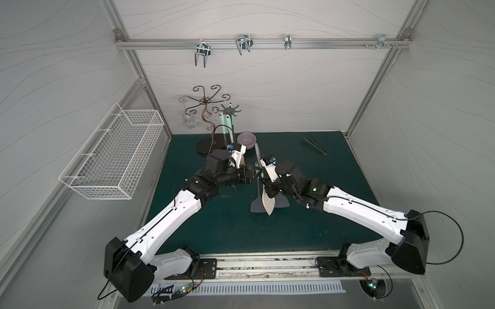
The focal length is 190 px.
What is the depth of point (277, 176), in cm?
56.5
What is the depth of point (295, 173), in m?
0.552
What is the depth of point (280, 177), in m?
0.561
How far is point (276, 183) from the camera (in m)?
0.646
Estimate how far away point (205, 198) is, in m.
0.536
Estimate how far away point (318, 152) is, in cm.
116.2
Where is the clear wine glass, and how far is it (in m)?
(188, 119), 1.007 m
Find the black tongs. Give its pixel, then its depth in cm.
(320, 148), 115.9 cm
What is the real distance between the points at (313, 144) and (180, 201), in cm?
90.9
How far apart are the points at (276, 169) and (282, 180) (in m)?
0.040
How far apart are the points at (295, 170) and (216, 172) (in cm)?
23.4
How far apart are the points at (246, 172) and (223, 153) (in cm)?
11.0
